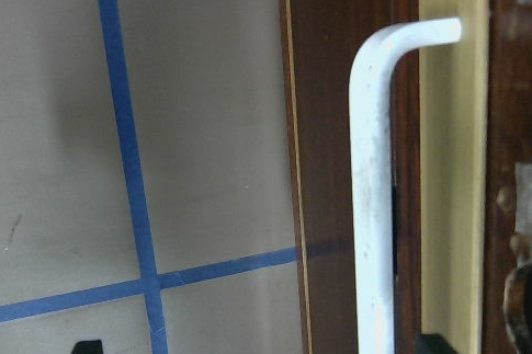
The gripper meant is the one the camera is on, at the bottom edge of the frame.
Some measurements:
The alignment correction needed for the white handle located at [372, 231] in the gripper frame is 38 mm to the right and 35 mm up.
